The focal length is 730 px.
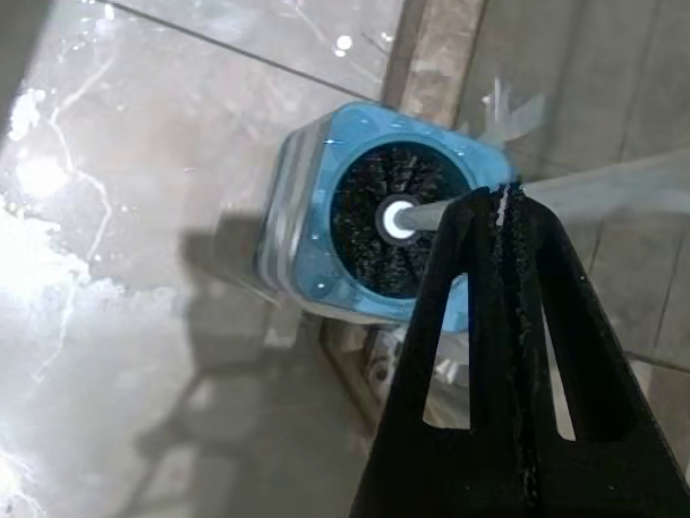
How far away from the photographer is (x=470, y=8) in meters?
0.52

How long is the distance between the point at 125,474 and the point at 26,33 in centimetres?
29.3

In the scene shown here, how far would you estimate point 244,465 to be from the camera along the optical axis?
1.740 ft

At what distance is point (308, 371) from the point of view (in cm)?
54.0

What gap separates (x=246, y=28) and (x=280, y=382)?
251 mm

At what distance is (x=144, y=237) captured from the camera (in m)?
0.50

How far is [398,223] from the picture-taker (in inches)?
14.72

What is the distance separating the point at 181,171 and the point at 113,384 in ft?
0.49

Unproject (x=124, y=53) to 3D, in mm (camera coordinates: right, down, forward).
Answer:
(-144, -135, 495)

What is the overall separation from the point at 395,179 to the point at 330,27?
0.20m

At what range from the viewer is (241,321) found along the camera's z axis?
1.718ft

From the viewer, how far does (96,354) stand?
1.638ft

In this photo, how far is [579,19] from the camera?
1.819 ft

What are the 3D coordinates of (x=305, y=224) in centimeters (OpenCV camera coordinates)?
(-1.8, -1.7, 35.5)

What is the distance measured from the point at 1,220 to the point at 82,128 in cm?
7.6

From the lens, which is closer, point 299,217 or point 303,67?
point 299,217

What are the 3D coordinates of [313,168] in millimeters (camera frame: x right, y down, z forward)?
(-15, -45, 368)

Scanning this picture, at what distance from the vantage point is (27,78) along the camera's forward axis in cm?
48.0

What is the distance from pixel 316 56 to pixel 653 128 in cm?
27.9

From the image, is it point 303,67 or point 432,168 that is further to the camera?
point 303,67
